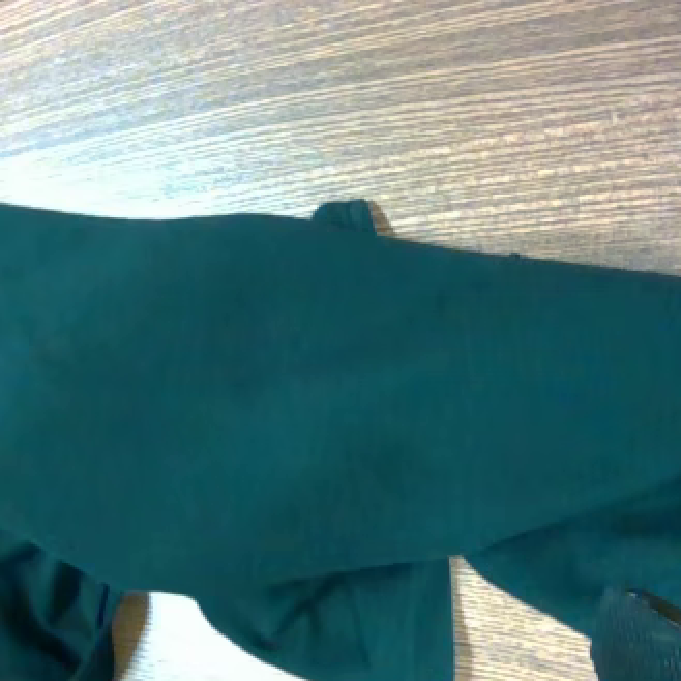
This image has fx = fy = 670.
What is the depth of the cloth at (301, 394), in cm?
26.3
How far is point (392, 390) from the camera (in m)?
0.244
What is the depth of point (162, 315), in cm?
27.6
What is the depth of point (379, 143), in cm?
27.6
